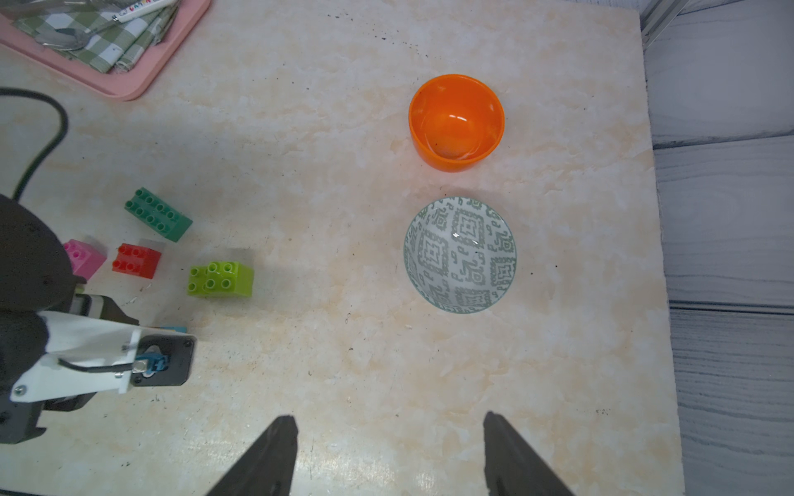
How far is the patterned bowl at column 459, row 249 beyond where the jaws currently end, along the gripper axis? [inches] 9.3 inches
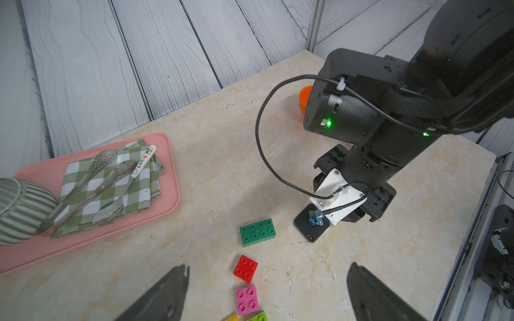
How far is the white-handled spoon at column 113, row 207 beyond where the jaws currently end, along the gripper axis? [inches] 8.0 inches
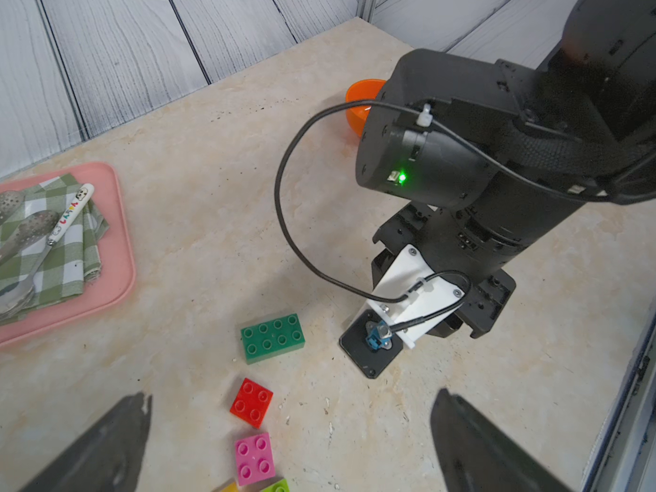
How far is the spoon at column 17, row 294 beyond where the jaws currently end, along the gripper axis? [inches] 8.0 inches
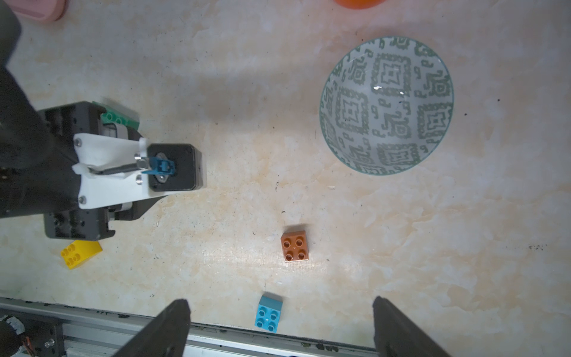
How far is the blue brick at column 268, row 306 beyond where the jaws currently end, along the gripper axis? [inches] 4.5 inches
